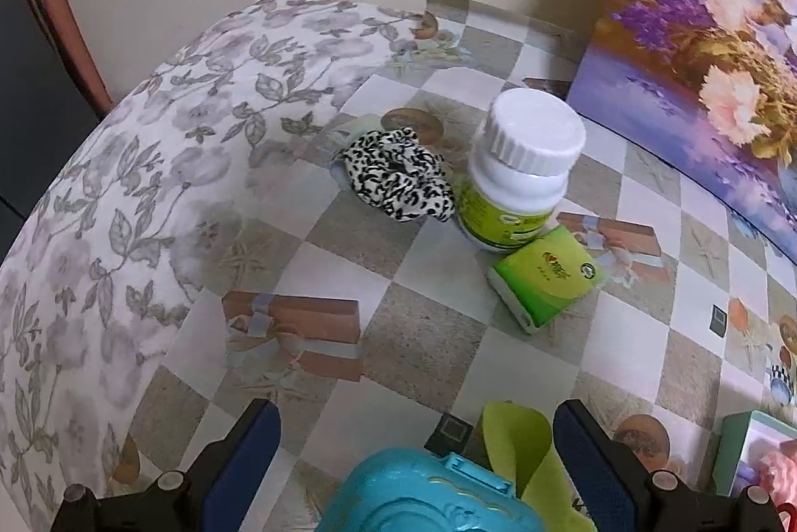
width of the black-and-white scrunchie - 0.061m
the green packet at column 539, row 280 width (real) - 0.046m
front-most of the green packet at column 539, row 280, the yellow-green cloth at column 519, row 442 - The yellow-green cloth
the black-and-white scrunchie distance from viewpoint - 0.233m
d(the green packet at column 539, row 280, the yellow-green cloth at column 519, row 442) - 0.095m
